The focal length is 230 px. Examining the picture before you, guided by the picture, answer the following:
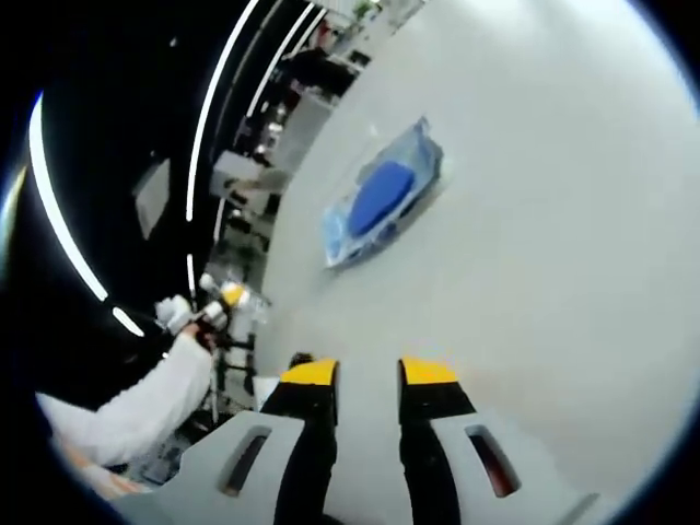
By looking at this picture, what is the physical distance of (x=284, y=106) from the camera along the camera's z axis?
261.6 centimetres

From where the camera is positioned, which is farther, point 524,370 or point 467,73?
point 467,73

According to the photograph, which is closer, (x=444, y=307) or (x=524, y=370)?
(x=524, y=370)

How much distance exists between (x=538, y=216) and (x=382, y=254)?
0.158 meters

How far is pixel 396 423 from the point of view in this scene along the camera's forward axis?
150 mm

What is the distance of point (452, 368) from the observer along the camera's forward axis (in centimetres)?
13.2

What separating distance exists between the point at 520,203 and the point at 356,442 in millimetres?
252

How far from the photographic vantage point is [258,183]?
3.005 metres

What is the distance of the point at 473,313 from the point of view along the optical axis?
134 millimetres

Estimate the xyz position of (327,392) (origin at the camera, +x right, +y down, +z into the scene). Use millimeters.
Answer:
(-14, 53, 78)

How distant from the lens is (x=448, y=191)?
18.4cm

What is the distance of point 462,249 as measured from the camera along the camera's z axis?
15.7cm

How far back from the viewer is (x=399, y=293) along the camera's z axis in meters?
0.201

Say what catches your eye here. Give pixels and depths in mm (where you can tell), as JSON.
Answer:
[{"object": "white tabletop", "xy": [547, 273], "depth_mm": 98}, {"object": "white sleeve", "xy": [131, 411]}]

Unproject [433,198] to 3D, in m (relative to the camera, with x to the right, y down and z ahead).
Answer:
(0.064, -0.052, 0.197)

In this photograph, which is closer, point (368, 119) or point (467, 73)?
point (467, 73)

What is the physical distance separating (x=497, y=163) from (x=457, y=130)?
7.1 cm

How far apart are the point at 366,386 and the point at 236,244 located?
194.37 inches
